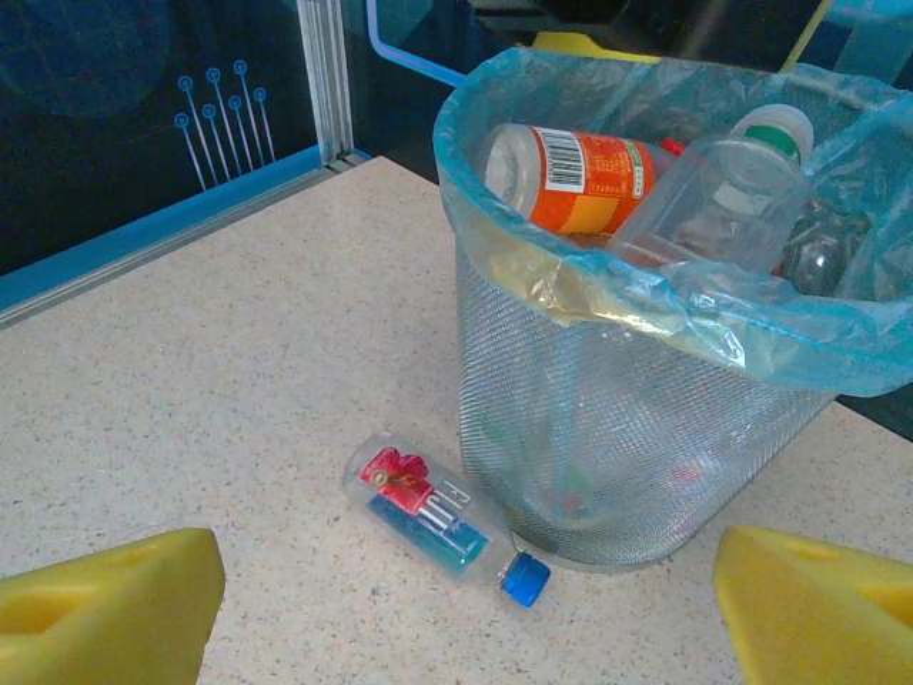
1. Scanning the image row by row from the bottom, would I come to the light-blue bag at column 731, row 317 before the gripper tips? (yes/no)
No
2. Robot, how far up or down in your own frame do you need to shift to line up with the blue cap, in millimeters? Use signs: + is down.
226
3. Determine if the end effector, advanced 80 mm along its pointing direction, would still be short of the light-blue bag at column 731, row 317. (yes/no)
Yes
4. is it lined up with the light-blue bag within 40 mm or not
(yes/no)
No
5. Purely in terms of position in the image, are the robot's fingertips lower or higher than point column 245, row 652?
Higher
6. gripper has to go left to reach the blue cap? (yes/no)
No
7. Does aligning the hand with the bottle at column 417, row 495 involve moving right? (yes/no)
No
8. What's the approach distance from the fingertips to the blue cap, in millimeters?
195
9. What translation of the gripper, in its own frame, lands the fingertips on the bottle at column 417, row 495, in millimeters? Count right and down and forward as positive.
[-31, 189, 232]
